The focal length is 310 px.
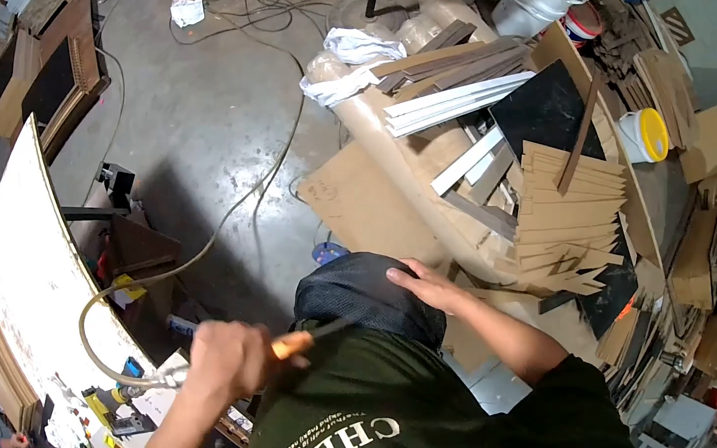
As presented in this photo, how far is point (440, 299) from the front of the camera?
419 millimetres

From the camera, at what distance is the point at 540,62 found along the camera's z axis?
117.3 cm

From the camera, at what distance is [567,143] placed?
0.825m

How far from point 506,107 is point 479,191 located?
28.4cm

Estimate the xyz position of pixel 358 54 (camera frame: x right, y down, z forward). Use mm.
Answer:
(-10, -557, 895)

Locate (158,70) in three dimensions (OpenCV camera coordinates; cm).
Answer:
(-113.1, -80.6, 125.2)

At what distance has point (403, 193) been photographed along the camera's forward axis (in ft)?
3.673

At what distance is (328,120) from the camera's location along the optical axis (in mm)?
1242

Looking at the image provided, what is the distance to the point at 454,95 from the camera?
33.44 inches

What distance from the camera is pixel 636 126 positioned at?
1.070 m

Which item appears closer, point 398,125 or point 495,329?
point 495,329

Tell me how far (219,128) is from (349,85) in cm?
70.3

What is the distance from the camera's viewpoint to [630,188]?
34.47 inches

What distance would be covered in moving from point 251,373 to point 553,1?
1.573 metres

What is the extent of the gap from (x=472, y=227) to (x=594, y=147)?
55.4 cm

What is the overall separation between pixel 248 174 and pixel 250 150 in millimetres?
112

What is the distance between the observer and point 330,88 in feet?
3.270

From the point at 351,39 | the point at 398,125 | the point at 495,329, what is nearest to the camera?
the point at 495,329

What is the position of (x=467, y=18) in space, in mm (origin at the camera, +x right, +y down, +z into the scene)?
(452, -879, 1028)

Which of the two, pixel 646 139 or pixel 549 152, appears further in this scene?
pixel 646 139

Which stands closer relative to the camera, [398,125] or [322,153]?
[398,125]

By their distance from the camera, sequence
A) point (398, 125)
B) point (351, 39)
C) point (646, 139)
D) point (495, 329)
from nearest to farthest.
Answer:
point (495, 329) → point (398, 125) → point (351, 39) → point (646, 139)

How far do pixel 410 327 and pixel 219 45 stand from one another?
1554mm
